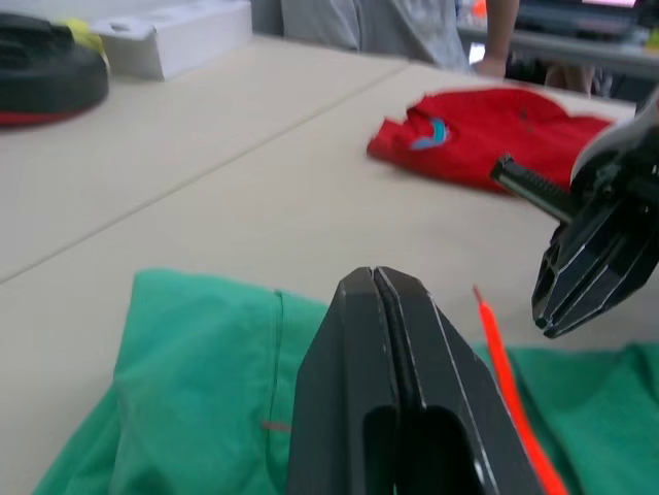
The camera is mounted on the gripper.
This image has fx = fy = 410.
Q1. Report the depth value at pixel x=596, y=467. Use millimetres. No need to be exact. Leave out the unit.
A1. 142

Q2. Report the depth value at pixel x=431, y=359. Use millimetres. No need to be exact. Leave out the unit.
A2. 64

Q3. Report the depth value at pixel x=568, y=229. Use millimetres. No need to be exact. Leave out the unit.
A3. 159

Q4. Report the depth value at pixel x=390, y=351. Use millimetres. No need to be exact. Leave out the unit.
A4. 65

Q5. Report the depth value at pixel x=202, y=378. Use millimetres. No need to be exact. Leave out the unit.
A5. 130

